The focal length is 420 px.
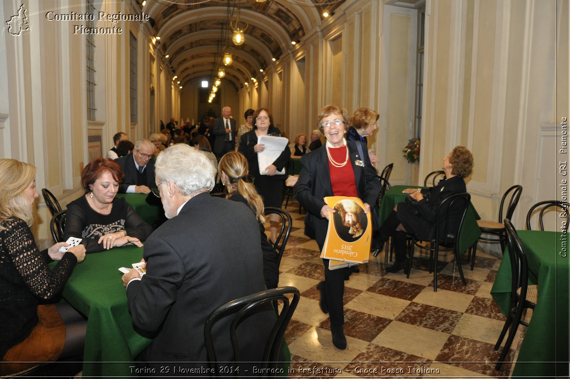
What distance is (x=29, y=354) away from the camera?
1816mm

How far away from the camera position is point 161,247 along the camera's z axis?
1.39 meters

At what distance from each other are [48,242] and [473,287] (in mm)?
3926

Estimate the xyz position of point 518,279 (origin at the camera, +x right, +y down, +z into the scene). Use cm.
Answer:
(137, 53, 250)

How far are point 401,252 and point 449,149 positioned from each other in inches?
84.2

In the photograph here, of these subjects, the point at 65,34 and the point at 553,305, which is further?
the point at 65,34

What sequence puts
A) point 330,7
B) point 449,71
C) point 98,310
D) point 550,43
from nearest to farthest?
1. point 98,310
2. point 550,43
3. point 449,71
4. point 330,7

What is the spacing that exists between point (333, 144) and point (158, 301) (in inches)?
69.5

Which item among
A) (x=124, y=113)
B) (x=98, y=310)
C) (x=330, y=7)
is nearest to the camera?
(x=98, y=310)

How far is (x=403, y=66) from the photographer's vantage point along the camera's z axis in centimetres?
802

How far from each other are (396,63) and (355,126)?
4.31 metres

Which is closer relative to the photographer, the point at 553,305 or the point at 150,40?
the point at 553,305

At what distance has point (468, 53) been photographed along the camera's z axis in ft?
18.2

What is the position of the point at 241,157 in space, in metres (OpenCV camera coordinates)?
(-0.29, -0.21, 2.80)

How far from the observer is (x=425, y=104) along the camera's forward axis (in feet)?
21.4

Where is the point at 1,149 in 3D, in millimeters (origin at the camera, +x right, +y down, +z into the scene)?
(-2085, -296, 3121)

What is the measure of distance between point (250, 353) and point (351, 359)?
1336 mm

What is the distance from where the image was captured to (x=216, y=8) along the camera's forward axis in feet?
46.4

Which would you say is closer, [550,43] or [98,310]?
[98,310]

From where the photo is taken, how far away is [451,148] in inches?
228

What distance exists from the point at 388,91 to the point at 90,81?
5173mm

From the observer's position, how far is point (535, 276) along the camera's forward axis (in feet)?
8.36

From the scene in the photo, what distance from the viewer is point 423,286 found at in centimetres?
400
